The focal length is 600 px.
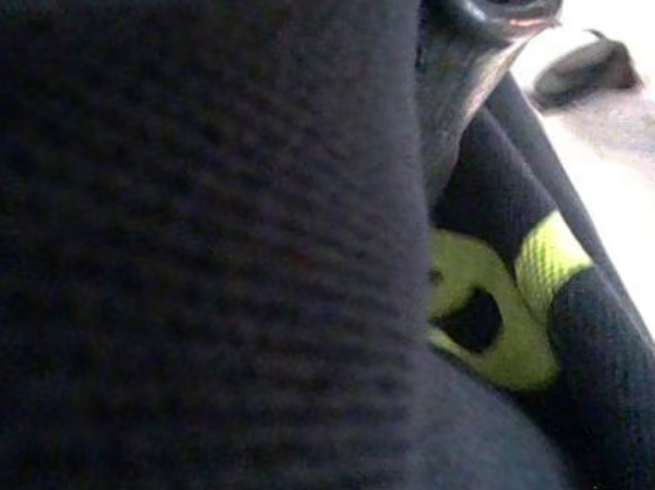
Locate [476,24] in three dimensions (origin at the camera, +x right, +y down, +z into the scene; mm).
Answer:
(15, -22, 61)

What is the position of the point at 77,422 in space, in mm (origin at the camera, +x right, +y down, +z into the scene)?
(-16, 11, 37)

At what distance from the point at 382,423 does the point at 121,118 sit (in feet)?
0.101

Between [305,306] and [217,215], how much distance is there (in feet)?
0.033

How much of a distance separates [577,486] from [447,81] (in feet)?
0.165

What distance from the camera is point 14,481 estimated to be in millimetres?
35

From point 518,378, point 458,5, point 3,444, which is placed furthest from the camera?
point 518,378

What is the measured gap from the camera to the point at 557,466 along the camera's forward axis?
7.1 cm

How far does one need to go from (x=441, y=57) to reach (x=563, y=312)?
0.123ft

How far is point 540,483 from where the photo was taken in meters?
0.069

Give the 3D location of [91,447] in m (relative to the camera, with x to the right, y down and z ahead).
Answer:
(-0.015, 0.013, 0.037)

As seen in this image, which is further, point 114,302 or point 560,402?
point 560,402

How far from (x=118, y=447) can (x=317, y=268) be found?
0.067 feet

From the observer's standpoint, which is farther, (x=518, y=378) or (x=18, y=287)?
(x=518, y=378)

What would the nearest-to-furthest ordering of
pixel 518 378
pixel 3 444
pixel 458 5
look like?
pixel 3 444 < pixel 458 5 < pixel 518 378

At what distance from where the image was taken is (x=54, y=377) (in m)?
0.037

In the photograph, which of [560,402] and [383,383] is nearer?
[383,383]

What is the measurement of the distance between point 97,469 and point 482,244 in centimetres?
6.4

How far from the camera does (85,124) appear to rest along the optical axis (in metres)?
0.041

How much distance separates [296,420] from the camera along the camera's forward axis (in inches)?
1.68

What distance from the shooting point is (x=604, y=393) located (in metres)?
0.075

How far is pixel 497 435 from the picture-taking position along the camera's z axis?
69 millimetres

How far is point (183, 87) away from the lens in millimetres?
44
